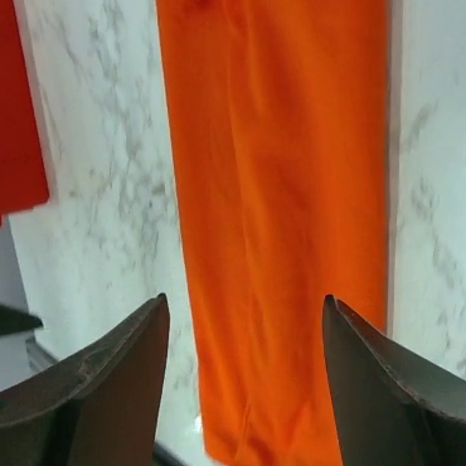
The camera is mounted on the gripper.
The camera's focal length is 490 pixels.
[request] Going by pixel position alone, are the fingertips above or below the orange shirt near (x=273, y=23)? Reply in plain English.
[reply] In the camera image, the fingertips are below the orange shirt near (x=273, y=23).
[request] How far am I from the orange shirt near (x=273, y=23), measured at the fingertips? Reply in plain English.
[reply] The gap is 18.1 centimeters.
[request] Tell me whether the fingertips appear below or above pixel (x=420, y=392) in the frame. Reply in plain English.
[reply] In the frame, the fingertips are above pixel (x=420, y=392).
